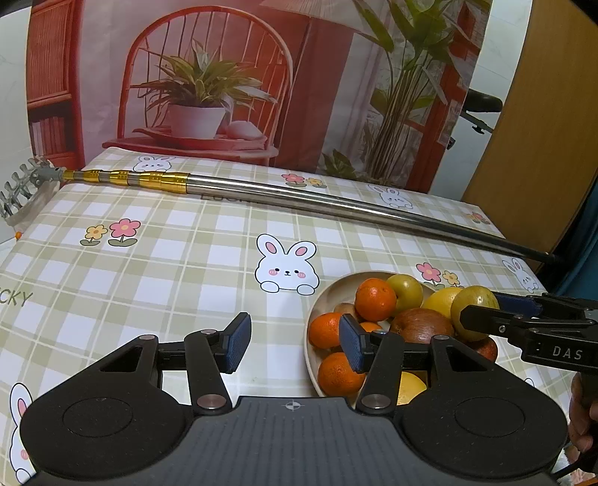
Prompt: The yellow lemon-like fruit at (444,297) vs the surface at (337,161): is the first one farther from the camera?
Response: No.

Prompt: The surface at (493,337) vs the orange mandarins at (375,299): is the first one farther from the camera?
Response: Yes.

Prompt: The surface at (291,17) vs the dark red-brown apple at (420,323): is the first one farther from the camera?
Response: Yes.

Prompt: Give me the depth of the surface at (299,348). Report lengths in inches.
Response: Approx. 9.5 in.

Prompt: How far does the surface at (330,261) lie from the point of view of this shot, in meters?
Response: Approx. 0.343 m.

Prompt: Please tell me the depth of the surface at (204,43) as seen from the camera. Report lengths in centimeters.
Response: Approx. 47.1 cm.

